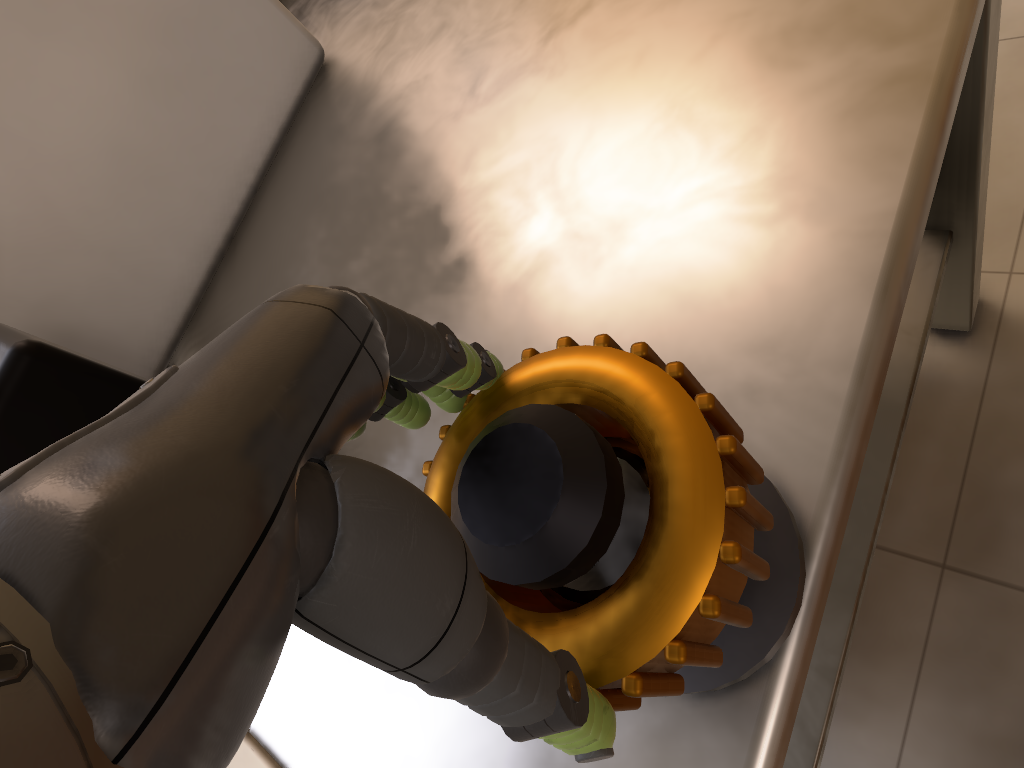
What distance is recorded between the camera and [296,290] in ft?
0.43

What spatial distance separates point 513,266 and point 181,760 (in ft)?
1.18

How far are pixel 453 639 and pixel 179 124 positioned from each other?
2.143ft

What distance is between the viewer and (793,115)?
33.0 centimetres

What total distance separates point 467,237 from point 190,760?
404 mm

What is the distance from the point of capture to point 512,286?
0.40m

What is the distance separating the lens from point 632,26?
43.1 centimetres

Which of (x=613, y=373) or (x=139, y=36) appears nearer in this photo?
(x=613, y=373)

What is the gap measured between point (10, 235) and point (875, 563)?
1.16 metres

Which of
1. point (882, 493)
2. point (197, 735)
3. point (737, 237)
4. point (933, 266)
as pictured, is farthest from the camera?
point (933, 266)

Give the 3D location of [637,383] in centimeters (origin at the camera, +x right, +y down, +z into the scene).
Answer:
(3.8, 0.0, 18.5)

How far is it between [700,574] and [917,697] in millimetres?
973

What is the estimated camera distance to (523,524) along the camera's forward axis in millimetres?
165

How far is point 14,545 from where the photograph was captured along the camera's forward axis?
0.07 metres

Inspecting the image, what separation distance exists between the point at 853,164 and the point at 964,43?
3.09 inches

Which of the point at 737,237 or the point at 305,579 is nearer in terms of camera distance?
the point at 305,579

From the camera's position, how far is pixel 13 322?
0.52 m

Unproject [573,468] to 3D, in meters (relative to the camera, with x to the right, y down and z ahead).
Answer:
(0.017, 0.023, 0.165)

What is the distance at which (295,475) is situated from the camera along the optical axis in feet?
0.30

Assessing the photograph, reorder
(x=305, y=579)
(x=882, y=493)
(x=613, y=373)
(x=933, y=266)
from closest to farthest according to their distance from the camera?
(x=305, y=579), (x=613, y=373), (x=882, y=493), (x=933, y=266)

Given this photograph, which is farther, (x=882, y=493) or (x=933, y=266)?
(x=933, y=266)

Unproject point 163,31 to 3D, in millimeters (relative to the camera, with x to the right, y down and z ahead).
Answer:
(-328, -332, 573)

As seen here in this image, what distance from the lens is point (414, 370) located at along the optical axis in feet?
0.55
